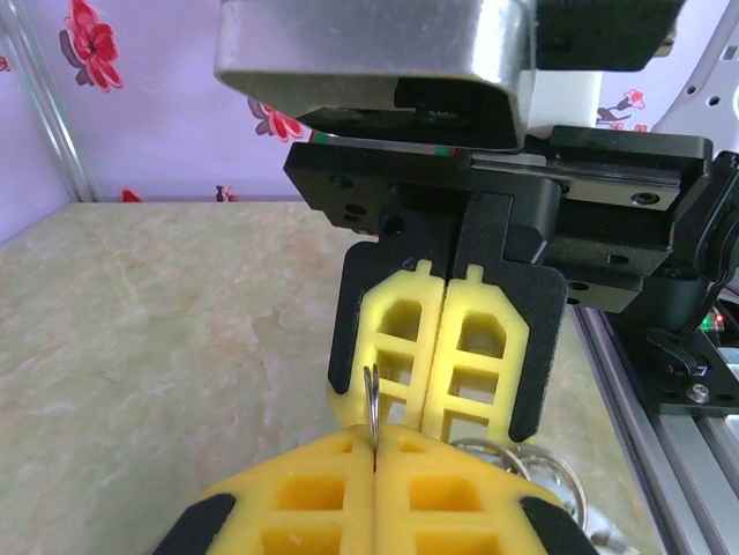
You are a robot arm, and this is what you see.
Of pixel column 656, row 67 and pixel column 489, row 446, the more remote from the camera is pixel column 656, row 67.
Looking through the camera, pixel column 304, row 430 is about 325 mm away.
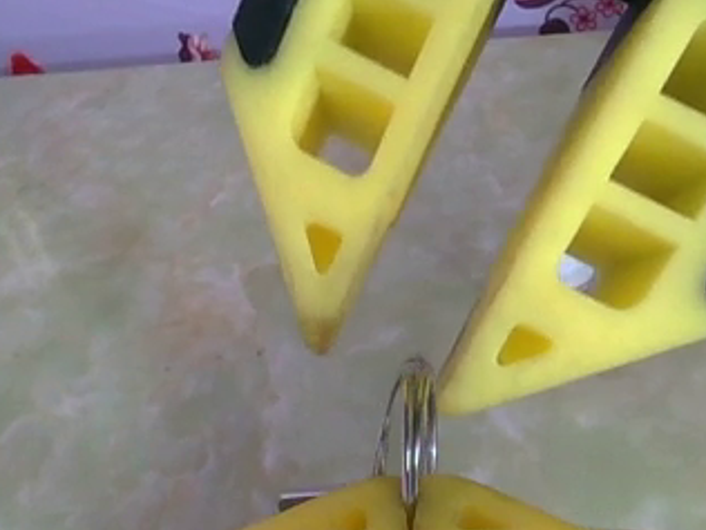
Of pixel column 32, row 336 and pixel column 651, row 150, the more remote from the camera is pixel column 32, row 336.
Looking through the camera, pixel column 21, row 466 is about 363 mm away.
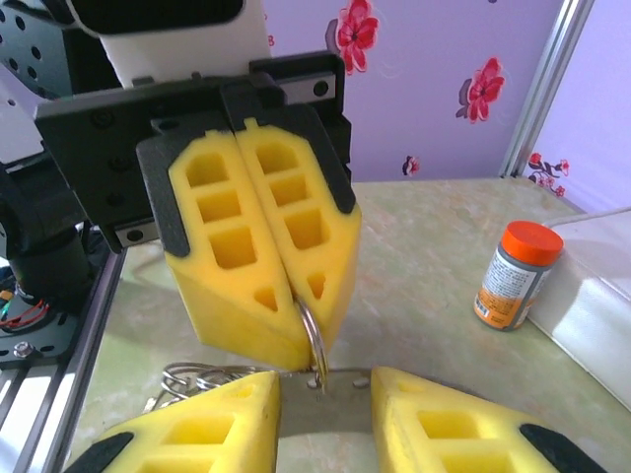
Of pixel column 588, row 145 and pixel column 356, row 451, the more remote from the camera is pixel column 588, row 145.
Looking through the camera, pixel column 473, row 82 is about 711 mm away.
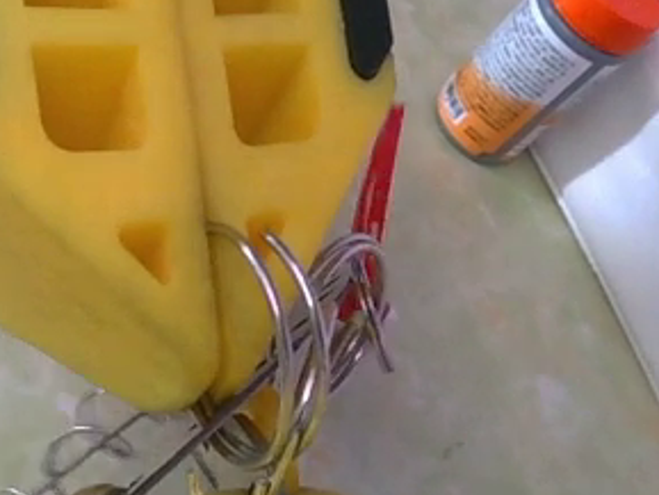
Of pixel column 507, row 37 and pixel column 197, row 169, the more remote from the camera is pixel column 507, row 37.
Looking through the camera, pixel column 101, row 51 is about 80 mm away.
